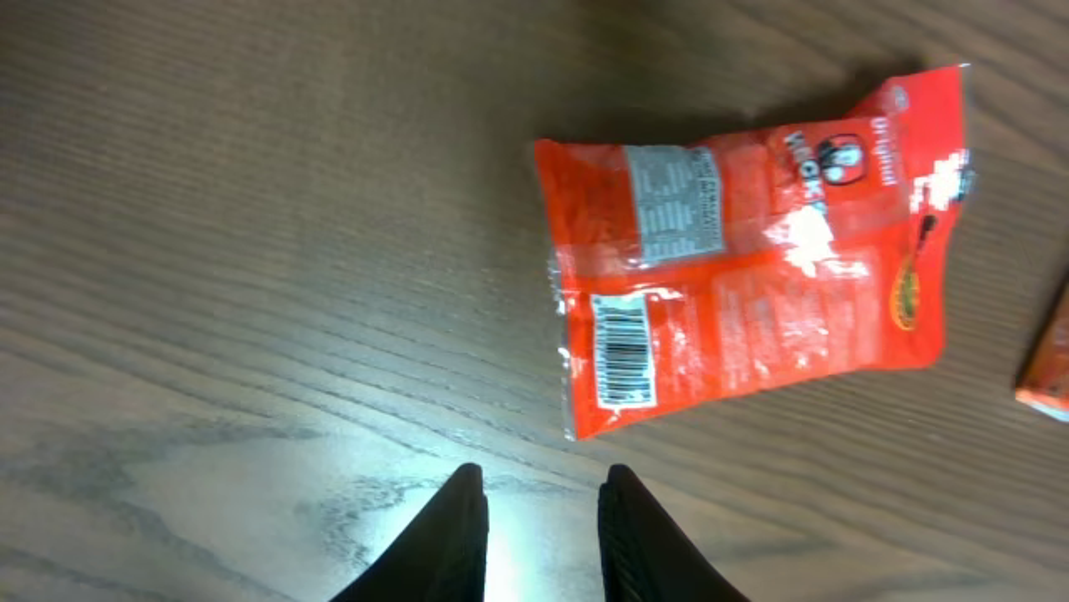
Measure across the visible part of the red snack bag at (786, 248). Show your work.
Real span: about 16.2 cm
Edges: (559, 289), (956, 218)
Span in the image = sqrt((956 - 559)^2 + (289 - 218)^2) = 403 px
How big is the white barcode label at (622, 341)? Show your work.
Real span: about 4.1 cm
Edges: (619, 296), (627, 408)
Span in the image = sqrt((627 - 619)^2 + (408 - 296)^2) = 112 px
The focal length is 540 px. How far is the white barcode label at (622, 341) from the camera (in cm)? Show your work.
Depth = focal length * real span / span in the image = 540 * 4.1 / 112 = 19.8 cm
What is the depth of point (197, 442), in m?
0.21
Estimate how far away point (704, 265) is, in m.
0.19
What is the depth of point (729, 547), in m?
0.23
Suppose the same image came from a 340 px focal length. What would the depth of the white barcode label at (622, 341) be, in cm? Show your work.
Depth = focal length * real span / span in the image = 340 * 4.1 / 112 = 12.4 cm
